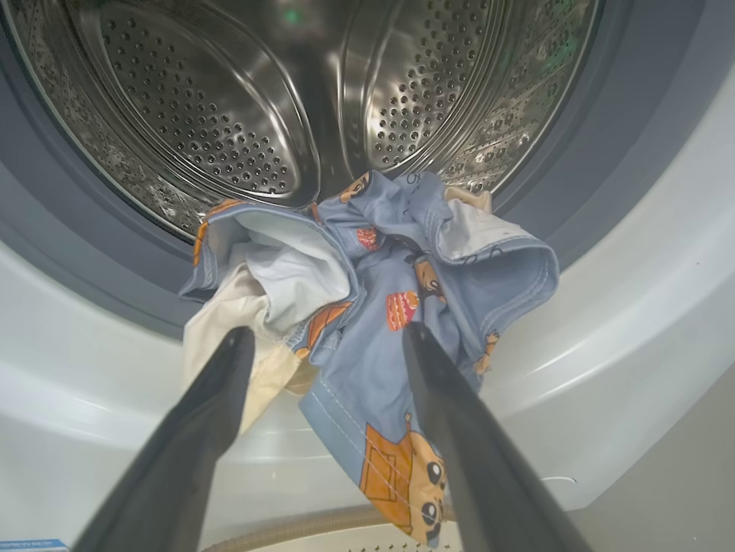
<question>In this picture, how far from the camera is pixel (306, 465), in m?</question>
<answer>0.254 meters</answer>
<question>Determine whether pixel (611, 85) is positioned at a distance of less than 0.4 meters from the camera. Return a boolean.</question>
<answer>true</answer>
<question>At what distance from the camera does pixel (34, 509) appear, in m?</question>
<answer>0.231 meters</answer>
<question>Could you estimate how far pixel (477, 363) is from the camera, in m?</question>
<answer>0.173 meters</answer>
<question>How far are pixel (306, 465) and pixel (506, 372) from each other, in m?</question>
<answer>0.146 meters</answer>
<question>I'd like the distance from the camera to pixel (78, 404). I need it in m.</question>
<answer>0.199 meters</answer>
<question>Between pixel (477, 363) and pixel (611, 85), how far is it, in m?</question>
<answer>0.145 meters</answer>
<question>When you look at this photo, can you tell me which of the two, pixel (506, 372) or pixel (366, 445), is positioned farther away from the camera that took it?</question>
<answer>pixel (506, 372)</answer>
